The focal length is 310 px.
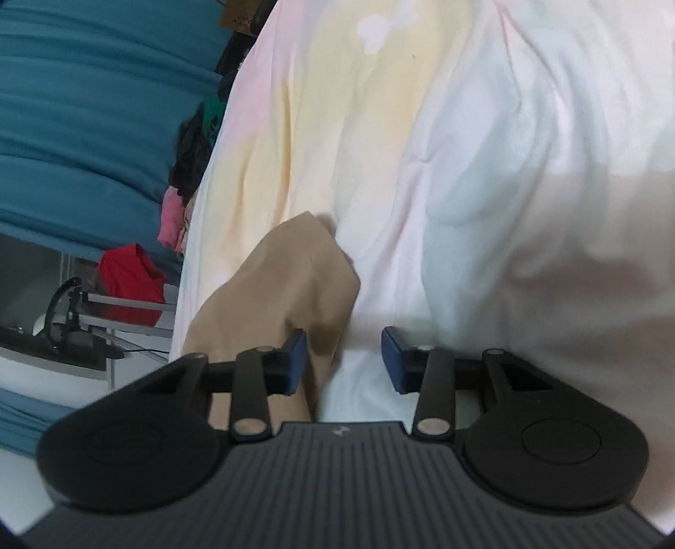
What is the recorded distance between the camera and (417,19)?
0.17 metres

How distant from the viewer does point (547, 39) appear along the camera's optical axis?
92 mm

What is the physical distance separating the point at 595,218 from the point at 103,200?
148.4 cm

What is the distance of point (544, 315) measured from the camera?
3.48 inches

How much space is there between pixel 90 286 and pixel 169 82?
939 millimetres

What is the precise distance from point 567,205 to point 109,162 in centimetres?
148.7

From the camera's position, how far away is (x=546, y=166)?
0.09 m

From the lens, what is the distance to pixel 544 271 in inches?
3.53

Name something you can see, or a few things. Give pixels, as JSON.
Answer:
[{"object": "sheet", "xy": [464, 169]}, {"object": "tan sleeve", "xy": [287, 287]}]

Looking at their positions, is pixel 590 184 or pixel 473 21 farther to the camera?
pixel 473 21

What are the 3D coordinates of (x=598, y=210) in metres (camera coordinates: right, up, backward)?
(0.082, 0.017, -0.075)

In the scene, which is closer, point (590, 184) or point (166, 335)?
point (590, 184)

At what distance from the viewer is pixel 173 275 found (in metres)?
1.24

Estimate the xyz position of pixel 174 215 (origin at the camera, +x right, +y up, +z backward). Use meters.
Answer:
(-0.676, 0.187, -1.114)

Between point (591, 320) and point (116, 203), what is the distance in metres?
1.47

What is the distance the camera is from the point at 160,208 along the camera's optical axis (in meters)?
1.17

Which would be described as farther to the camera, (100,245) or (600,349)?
(100,245)

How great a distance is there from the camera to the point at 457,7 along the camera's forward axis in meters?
0.14
